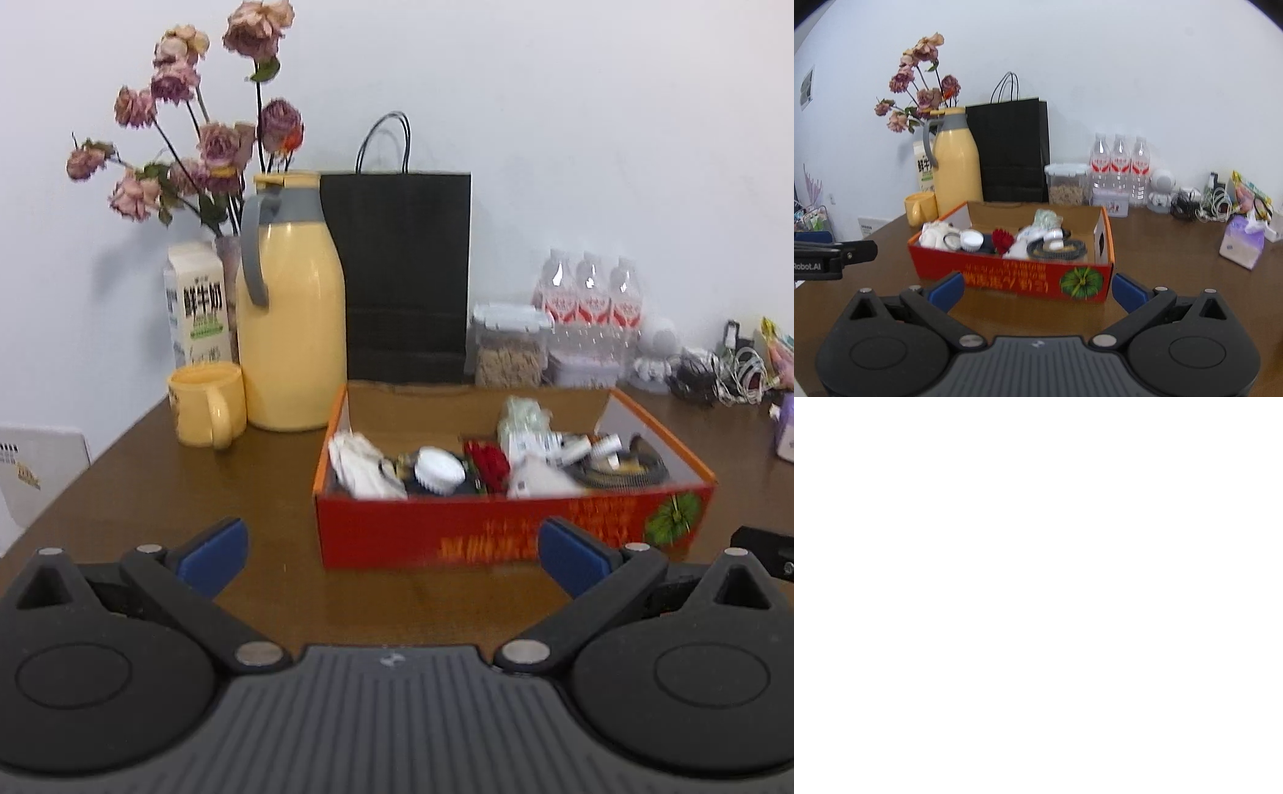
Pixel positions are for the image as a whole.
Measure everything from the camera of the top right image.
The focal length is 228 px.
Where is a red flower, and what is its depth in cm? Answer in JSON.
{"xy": [1002, 240], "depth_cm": 40.3}
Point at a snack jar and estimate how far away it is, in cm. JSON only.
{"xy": [1066, 185], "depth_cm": 62.4}
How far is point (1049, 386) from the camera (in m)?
0.039
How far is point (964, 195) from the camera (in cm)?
59.2
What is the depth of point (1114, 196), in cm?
60.2
